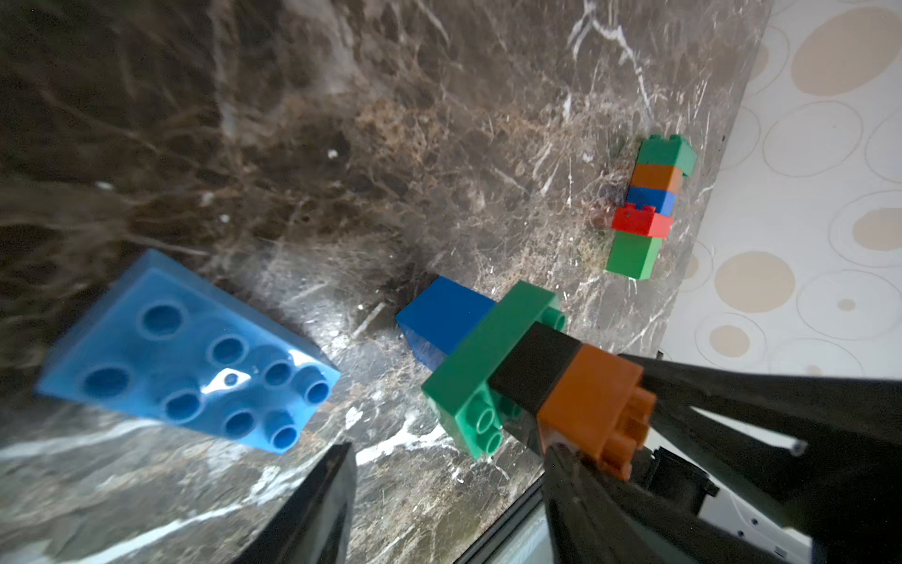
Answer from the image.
estimated depth of the orange square brick @ <596, 410>	3.7 inches
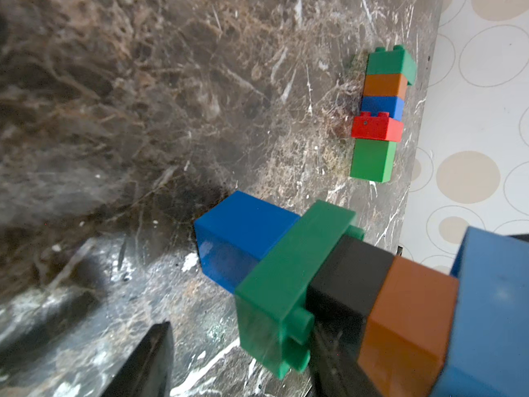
estimated depth of the orange brick @ <411, 316>	3.2 inches
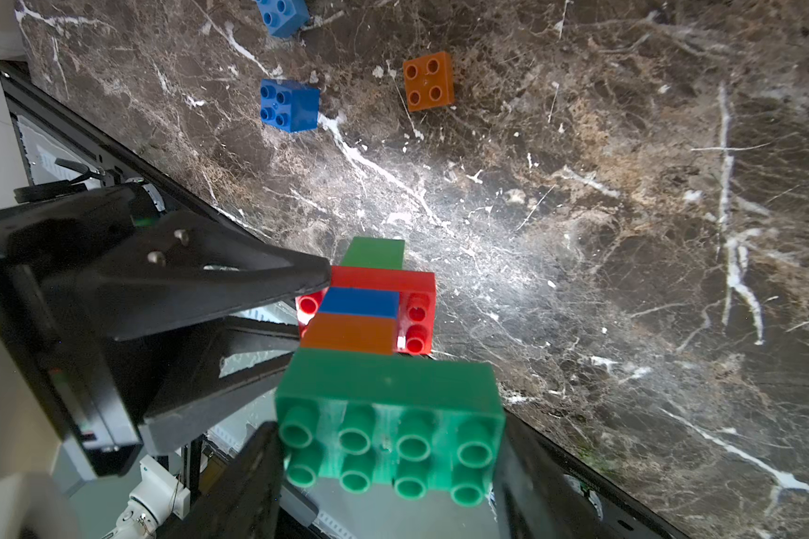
estimated depth of the orange square @ <430, 69>	8.7 inches
